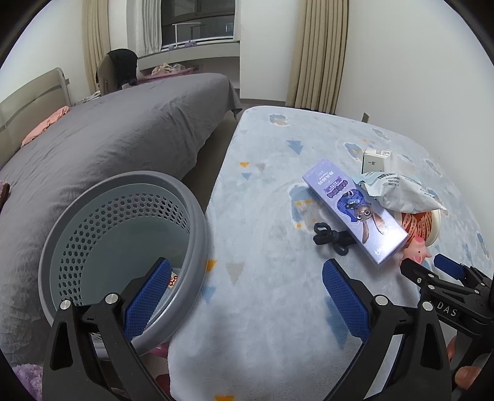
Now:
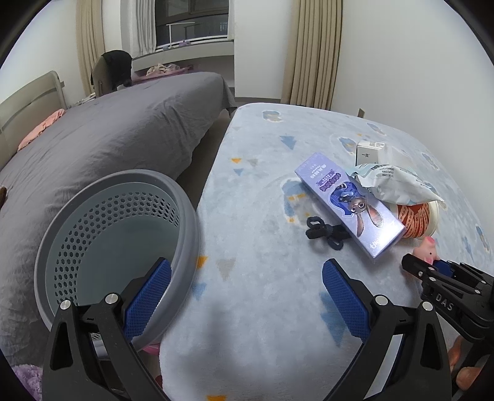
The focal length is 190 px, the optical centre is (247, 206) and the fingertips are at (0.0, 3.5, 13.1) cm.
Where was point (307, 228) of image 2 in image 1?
[314, 233]
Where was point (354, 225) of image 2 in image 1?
[360, 232]
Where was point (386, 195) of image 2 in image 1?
[391, 203]
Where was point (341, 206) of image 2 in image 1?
[347, 213]
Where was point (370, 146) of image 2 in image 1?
[377, 154]
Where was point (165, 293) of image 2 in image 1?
[171, 294]
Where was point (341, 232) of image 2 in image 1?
[347, 238]
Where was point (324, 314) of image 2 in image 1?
[329, 318]
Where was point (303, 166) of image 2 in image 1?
[311, 172]
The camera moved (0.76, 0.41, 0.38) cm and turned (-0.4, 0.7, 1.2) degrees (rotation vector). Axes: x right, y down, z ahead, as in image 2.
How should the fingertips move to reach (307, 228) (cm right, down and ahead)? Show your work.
In image 1: (314, 233)
Lens distortion: small
With the camera's turn undone = (314, 233) rotated by (0.4, -0.7, -1.2) degrees = (312, 230)
Disparity in x = 312 - 307 = 5 px, too small to triangulate
Depth by eye ≈ 20.6 cm
Right of the camera ≈ 6.8 cm
Down from the camera ≈ 2.4 cm
From the fingertips = (right, down, depth) - fingertips = (6.8, 2.4, 20.6) - (0.0, 3.5, 13.1) = (6.8, -1.1, 7.5) cm
Would closing now pinch that exact spot? no
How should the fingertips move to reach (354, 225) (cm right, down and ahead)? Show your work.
In image 1: (360, 232)
Lens distortion: too large to triangulate
Depth by eye ≈ 16.0 cm
Right of the camera ≈ 10.3 cm
Down from the camera ≈ 1.8 cm
From the fingertips = (right, down, depth) - fingertips = (10.3, 1.8, 16.0) - (0.0, 3.5, 13.1) = (10.3, -1.7, 2.9) cm
Would closing now pinch that exact spot? no
